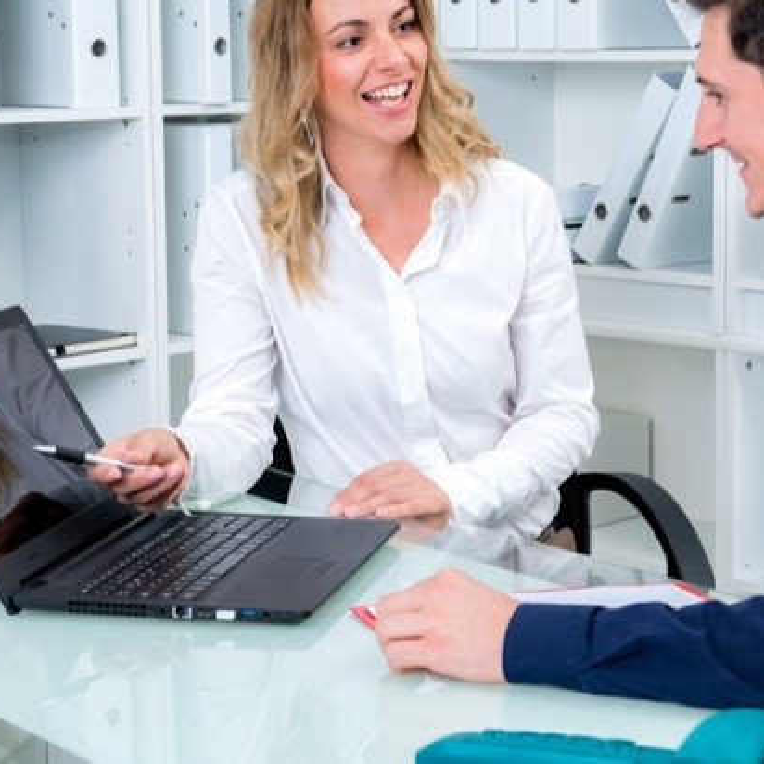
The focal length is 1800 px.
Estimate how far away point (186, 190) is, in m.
2.95
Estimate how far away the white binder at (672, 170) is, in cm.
305.5
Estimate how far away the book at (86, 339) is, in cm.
281.0
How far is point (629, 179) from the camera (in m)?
3.07
